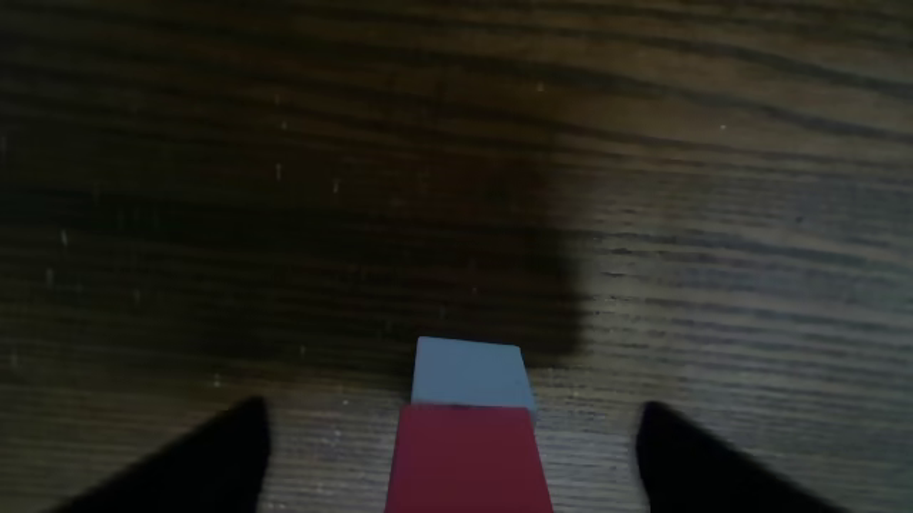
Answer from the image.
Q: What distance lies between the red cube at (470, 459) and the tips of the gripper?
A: 1.8 cm.
